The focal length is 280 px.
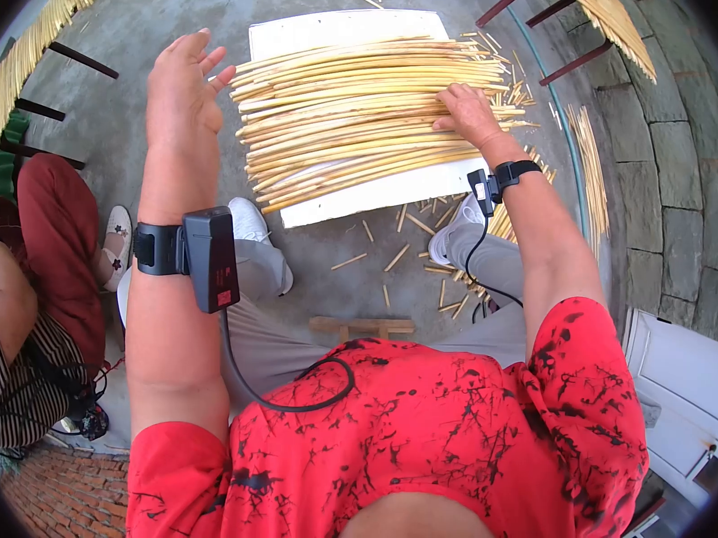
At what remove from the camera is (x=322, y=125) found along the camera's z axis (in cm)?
39.5

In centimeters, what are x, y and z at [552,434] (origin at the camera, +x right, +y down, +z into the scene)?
(13.5, 11.5, 13.0)

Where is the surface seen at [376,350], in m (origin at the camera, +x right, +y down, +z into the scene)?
(0.024, 0.112, 0.366)

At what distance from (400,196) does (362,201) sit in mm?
68

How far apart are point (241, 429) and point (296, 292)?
1.696ft

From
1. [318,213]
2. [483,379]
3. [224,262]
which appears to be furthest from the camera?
[318,213]

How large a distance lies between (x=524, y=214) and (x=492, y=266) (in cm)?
24.5

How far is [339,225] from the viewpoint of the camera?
2.251ft

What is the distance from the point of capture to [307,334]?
2.330ft

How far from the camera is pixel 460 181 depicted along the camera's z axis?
47.4 centimetres

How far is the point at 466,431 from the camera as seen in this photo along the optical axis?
0.179 metres

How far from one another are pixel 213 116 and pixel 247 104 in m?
0.270

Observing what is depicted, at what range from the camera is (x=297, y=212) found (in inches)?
17.44

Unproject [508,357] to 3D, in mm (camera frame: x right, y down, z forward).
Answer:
(242, 143, 381)

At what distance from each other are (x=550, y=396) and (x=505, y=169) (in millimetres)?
283

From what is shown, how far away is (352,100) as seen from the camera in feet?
1.301

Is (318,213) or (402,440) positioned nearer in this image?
(402,440)

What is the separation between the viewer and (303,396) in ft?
0.693

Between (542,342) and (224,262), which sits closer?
(224,262)

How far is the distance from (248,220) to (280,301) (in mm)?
227

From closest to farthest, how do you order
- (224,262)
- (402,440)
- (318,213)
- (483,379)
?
(224,262) → (402,440) → (483,379) → (318,213)

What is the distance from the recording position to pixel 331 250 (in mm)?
698

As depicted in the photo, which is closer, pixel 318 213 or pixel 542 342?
pixel 542 342
